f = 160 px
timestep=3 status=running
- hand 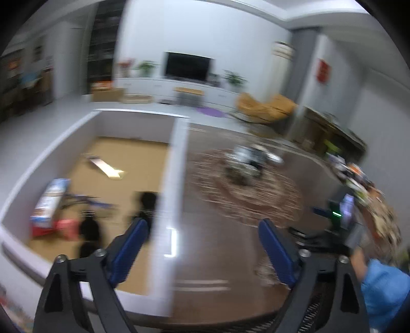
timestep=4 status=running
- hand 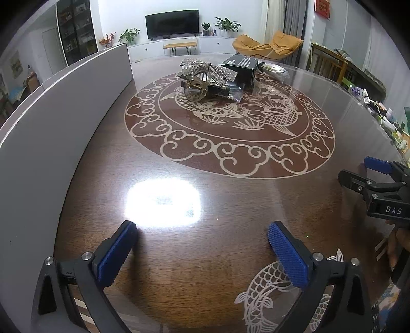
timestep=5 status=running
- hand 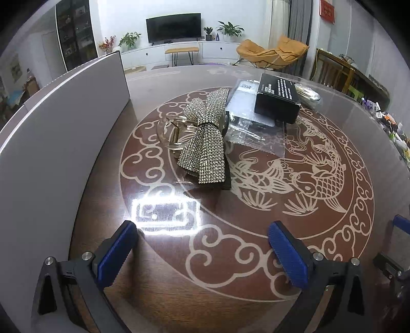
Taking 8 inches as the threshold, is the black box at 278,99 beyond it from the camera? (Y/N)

N

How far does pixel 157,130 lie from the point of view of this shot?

6.9 inches

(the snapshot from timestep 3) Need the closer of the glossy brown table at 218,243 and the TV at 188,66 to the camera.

The glossy brown table

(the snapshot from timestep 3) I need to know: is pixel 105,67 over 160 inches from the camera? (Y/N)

N

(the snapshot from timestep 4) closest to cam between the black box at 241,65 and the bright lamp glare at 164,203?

The bright lamp glare

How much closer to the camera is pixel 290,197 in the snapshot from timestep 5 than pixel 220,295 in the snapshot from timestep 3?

3.5 inches

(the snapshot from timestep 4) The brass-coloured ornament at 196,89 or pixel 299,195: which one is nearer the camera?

Pixel 299,195

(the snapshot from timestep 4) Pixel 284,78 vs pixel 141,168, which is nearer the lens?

Pixel 141,168

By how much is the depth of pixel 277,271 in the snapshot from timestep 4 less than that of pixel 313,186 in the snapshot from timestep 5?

1.6 inches

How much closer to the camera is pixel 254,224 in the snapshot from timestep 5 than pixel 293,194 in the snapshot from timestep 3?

13.6 inches

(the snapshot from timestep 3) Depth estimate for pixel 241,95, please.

86.3 inches

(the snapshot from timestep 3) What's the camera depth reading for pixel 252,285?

9.0 inches

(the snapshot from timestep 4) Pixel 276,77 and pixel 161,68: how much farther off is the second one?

1.9 inches

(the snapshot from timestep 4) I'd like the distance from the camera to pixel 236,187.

4.9 inches

